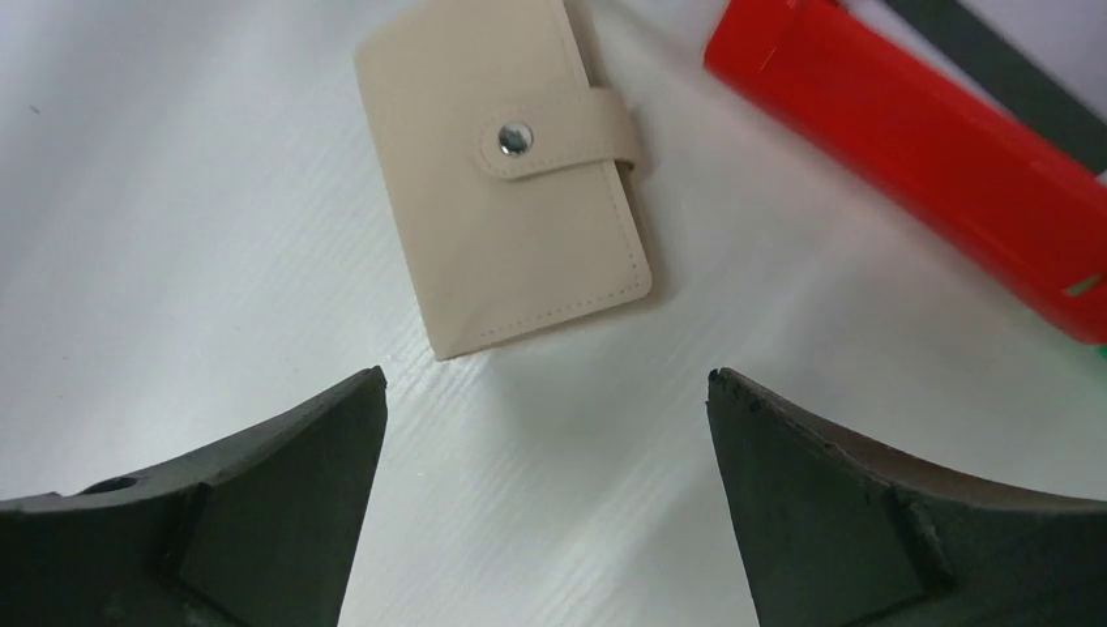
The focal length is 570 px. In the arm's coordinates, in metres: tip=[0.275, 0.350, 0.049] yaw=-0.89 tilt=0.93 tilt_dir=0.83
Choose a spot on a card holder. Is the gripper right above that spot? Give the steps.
Card holder: pixel (505, 140)
Going straight down, the gripper lands at: (569, 368)
Error right in the image ≈ -0.015 m
Error up in the image ≈ 0.070 m
Image right, in the arm's axes = (cos(yaw), sin(yaw)) = (cos(-0.89), sin(-0.89)) = (0.629, -0.777)
Image up, in the arm's axes = (-sin(yaw), cos(yaw)) = (0.777, 0.629)
Move = error right * image right + error up * image up = -0.015 * (0.629, -0.777) + 0.070 * (0.777, 0.629) = (0.045, 0.056) m
Target = tip + move = (0.275, 0.350) + (0.045, 0.056) = (0.320, 0.406) m
Length of the move = sqrt(0.045^2 + 0.056^2) = 0.072 m
Lined up (within 0.02 m)? 0.072 >= 0.02, so no
